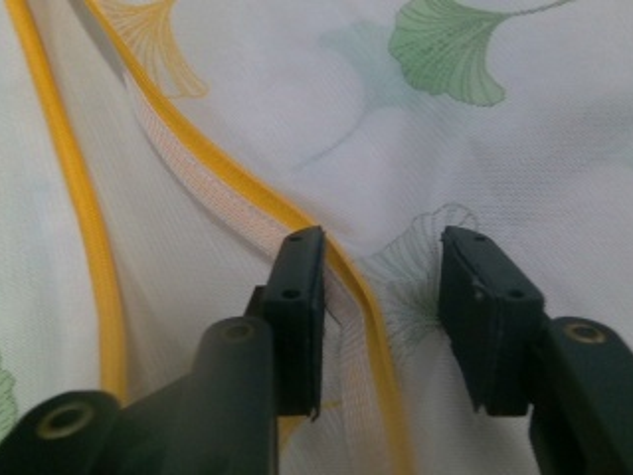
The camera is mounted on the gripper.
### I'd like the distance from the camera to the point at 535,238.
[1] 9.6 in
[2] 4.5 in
2

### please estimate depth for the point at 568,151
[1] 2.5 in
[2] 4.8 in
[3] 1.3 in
2

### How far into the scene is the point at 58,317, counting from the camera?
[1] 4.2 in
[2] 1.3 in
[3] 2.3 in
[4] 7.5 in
1

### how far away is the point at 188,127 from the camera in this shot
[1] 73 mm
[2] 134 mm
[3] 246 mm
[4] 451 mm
2

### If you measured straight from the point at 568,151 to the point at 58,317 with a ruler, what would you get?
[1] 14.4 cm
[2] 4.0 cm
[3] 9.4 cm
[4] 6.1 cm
1

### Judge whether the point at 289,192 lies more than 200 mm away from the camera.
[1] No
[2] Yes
1

